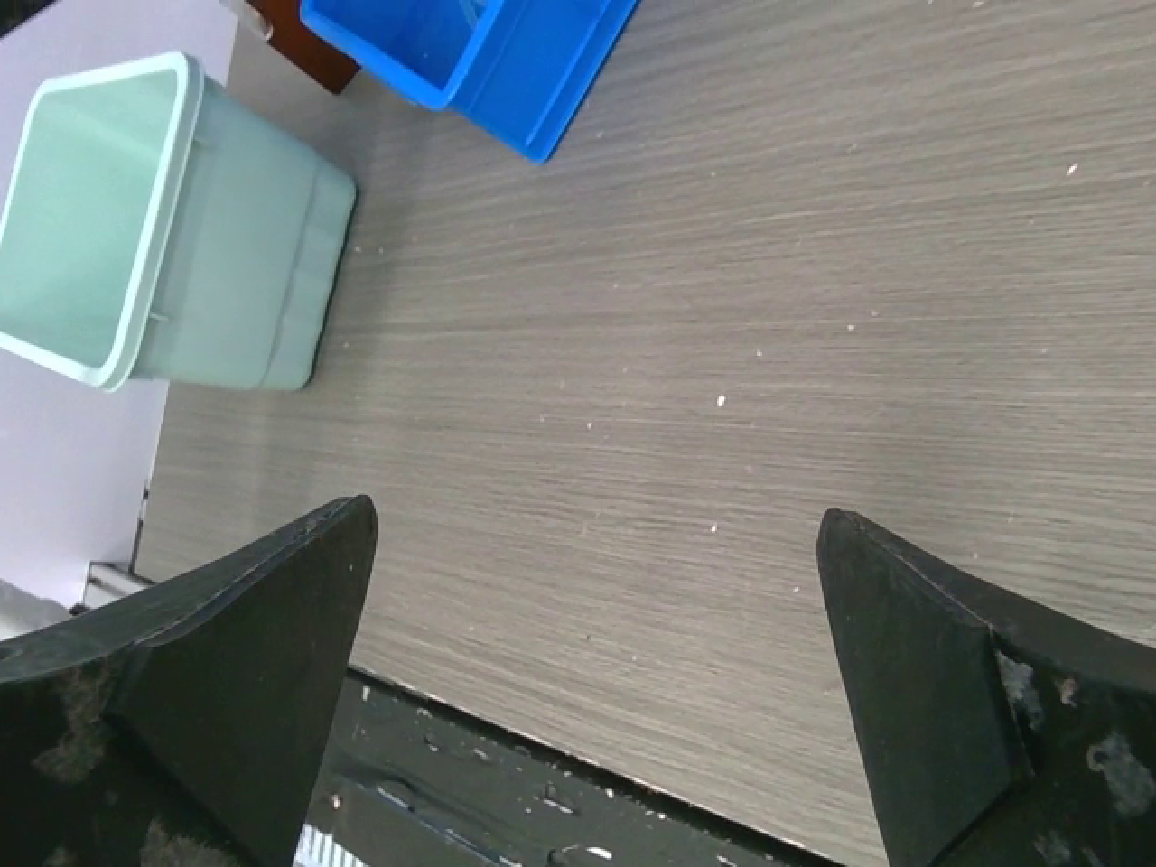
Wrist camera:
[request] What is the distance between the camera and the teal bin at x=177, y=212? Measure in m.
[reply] I'd say 0.472 metres.
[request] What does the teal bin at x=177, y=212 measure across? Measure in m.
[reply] About 0.187 metres, judging by the image.
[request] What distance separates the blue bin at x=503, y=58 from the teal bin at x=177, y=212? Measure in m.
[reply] I'd say 0.223 metres.
